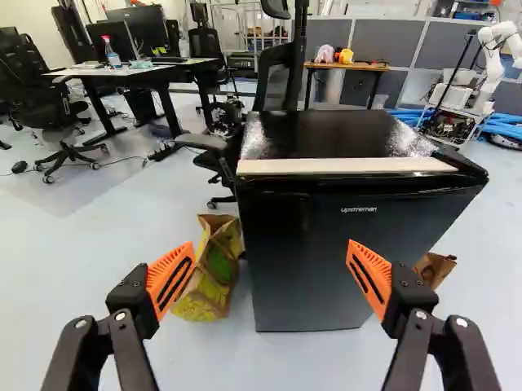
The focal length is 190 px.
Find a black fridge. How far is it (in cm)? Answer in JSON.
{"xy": [327, 178], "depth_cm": 34.2}
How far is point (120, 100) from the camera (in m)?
4.057
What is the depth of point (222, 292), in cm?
90.9
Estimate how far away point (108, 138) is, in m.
2.533
